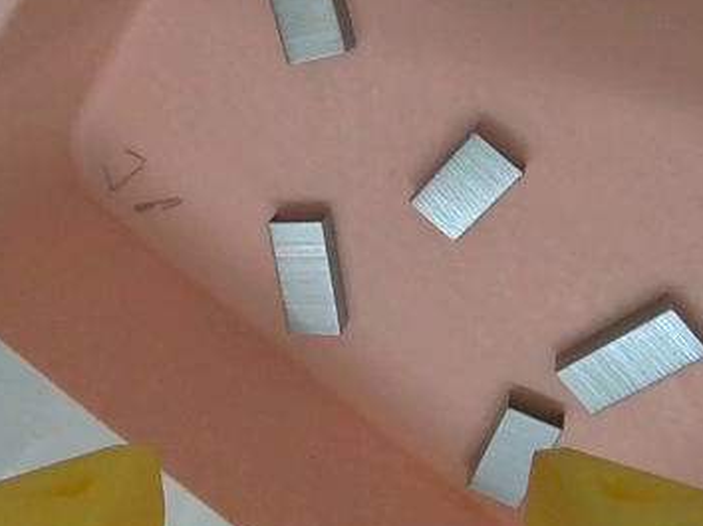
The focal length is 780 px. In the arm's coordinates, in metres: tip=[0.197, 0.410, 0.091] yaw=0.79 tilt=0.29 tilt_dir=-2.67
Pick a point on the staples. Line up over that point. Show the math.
Staples: at (467, 185)
Going straight down, the gripper lands at: (443, 238)
Offset right in the image ≈ 0.004 m
Offset up in the image ≈ 0.014 m
Image right, in the arm's axes = (cos(yaw), sin(yaw)) = (cos(0.79), sin(0.79)) = (0.704, 0.710)
Image up, in the arm's axes = (-sin(yaw), cos(yaw)) = (-0.710, 0.704)
Move = offset right × image right + offset up × image up = 0.004 × (0.704, 0.710) + 0.014 × (-0.710, 0.704) = (-0.007, 0.013) m
New position = tip + move = (0.197, 0.410) + (-0.007, 0.013) = (0.190, 0.423) m
Distance to move = √((-0.007)² + 0.013²) = 0.015 m
Lined up before moving (within 0.02 m)? 0.015 < 0.02, so yes
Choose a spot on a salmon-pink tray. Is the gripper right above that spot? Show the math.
Salmon-pink tray: at (201, 405)
Going straight down, the gripper lands at: (443, 238)
Offset right in the image ≈ -0.045 m
Offset up in the image ≈ -0.034 m
Image right, in the arm's axes = (cos(yaw), sin(yaw)) = (cos(0.79), sin(0.79)) = (0.704, 0.710)
Image up, in the arm's axes = (-sin(yaw), cos(yaw)) = (-0.710, 0.704)
Move = offset right × image right + offset up × image up = -0.045 × (0.704, 0.710) + (-0.034) × (-0.710, 0.704) = (-0.008, -0.056) m
New position = tip + move = (0.197, 0.410) + (-0.008, -0.056) = (0.189, 0.354) m
Distance to move = √((-0.008)² + (-0.056)²) = 0.057 m
Lined up (within 0.02 m)? 0.057 ≥ 0.02, so no
